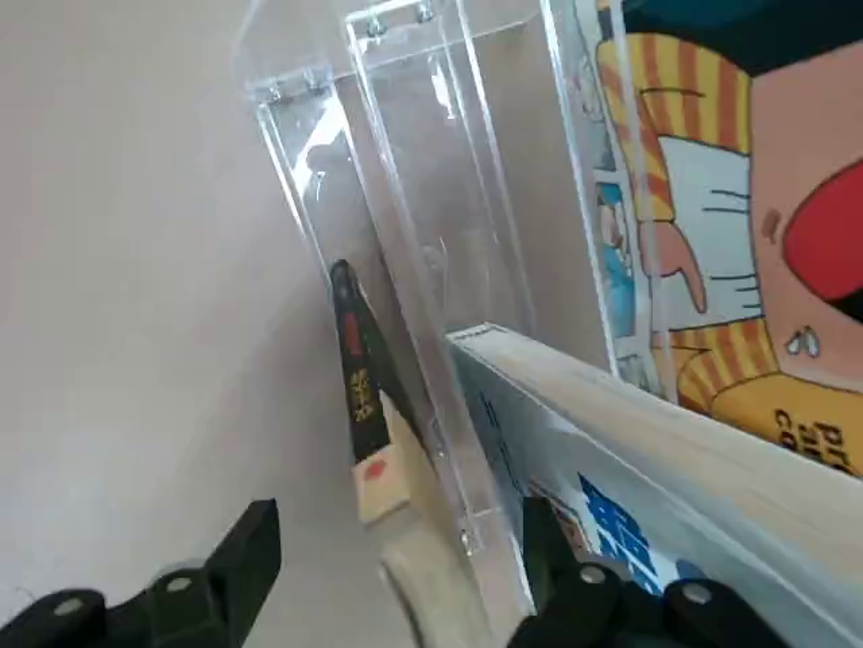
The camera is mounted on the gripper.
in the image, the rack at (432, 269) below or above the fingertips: above
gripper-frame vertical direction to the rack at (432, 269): up
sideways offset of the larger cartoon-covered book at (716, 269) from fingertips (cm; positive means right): 8
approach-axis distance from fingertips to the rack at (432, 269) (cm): 18
